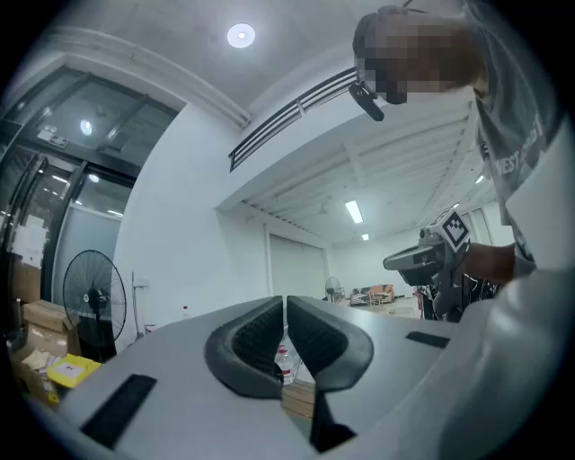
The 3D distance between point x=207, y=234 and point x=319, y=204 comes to 2.08 meters.
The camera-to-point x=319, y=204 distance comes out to 2.67 meters.
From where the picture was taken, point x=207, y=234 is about 1.79 meters away.
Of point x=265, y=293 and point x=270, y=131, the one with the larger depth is point x=265, y=293.
